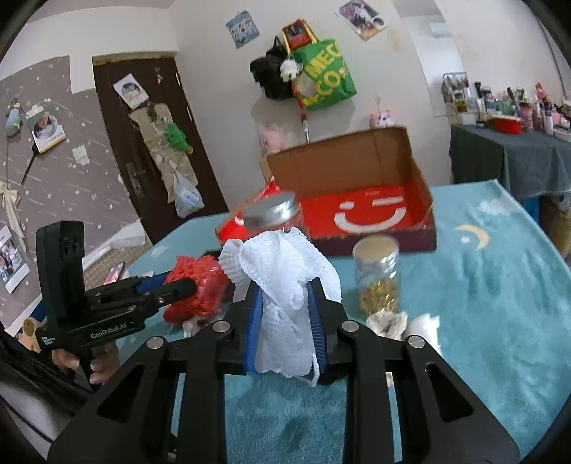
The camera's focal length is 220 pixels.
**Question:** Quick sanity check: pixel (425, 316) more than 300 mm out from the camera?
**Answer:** Nope

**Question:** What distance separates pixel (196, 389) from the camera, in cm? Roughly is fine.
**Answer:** Roughly 4 cm from the viewpoint.

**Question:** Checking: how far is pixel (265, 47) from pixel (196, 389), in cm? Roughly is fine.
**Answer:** 167 cm

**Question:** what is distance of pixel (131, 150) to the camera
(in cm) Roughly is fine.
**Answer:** Roughly 116 cm from the viewpoint.

